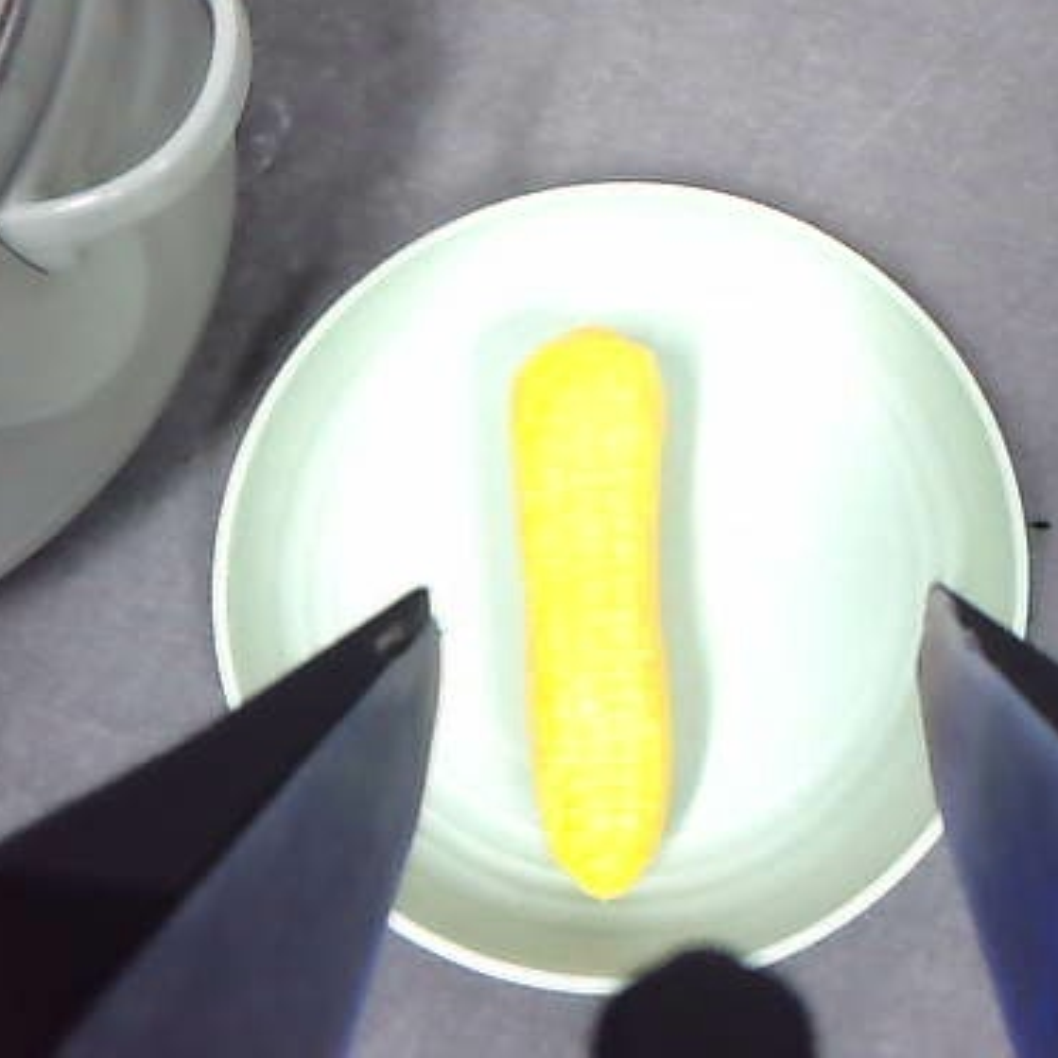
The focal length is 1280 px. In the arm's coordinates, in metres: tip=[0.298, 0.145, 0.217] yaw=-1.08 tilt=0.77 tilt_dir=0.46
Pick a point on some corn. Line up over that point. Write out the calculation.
Corn: pixel (597, 605)
Going straight down, the gripper lands at: (649, 778)
Gap right in the image ≈ -0.014 m
Gap up in the image ≈ 0.038 m
Image right, in the arm's axes = (cos(yaw), sin(yaw)) = (cos(-1.08), sin(-1.08)) = (0.471, -0.882)
Image up, in the arm's axes = (-sin(yaw), cos(yaw)) = (0.882, 0.471)
Move = gap right · image right + gap up · image up = -0.014 · (0.471, -0.882) + 0.038 · (0.882, 0.471) = (0.027, 0.030) m
Goal = tip + move = (0.298, 0.145) + (0.027, 0.030) = (0.325, 0.175) m
Length of the move = √(0.027² + 0.030²) = 0.040 m
Already lined up (within 0.02 m)? 0.040 ≥ 0.02, so no
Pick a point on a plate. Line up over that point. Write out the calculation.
Plate: pixel (889, 409)
Going straight down, the gripper lands at: (649, 778)
Gap right in the image ≈ 0.063 m
Gap up in the image ≈ 0.098 m
Image right, in the arm's axes = (cos(yaw), sin(yaw)) = (cos(-1.08), sin(-1.08)) = (0.471, -0.882)
Image up, in the arm's axes = (-sin(yaw), cos(yaw)) = (0.882, 0.471)
Move = gap right · image right + gap up · image up = 0.063 · (0.471, -0.882) + 0.098 · (0.882, 0.471) = (0.116, -0.009) m
Goal = tip + move = (0.298, 0.145) + (0.116, -0.009) = (0.414, 0.136) m
Length of the move = √(0.116² + (-0.009)²) = 0.116 m
Already lined up (within 0.02 m)? 0.116 ≥ 0.02, so no
